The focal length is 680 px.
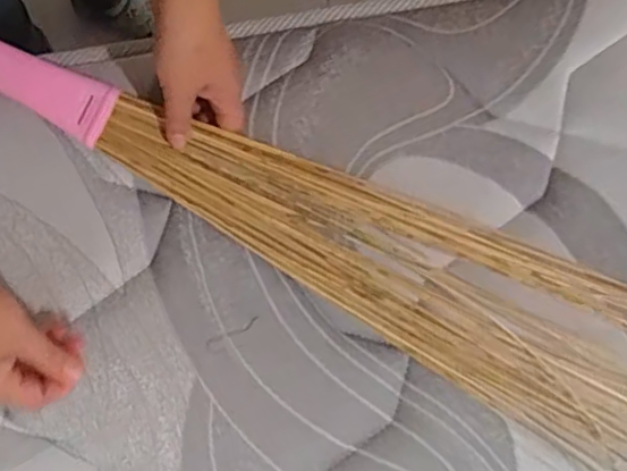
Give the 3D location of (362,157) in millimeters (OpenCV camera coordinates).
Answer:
(34, -61, 534)

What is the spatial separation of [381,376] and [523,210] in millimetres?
166

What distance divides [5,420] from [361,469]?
0.846 ft

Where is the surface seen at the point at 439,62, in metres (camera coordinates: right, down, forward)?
(0.095, -0.138, 0.563)

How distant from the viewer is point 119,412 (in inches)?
18.94

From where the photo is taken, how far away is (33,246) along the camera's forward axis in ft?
1.560

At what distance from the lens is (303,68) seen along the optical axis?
0.542 metres

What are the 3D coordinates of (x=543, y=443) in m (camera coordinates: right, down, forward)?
(0.153, 0.143, 0.535)

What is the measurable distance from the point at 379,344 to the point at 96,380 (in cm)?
20.7

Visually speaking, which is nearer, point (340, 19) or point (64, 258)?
point (64, 258)

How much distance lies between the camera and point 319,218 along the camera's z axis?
50.5 centimetres

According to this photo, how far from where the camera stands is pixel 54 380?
0.430 meters

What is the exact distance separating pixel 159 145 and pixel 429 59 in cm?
22.6

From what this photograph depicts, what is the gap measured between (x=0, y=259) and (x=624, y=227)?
46.4 cm

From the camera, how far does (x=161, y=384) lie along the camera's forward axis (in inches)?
19.19

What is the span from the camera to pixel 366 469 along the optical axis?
517 millimetres

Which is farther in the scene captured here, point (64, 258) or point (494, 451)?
point (494, 451)

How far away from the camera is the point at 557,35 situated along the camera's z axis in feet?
1.899

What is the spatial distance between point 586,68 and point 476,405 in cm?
27.2

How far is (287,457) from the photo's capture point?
503mm
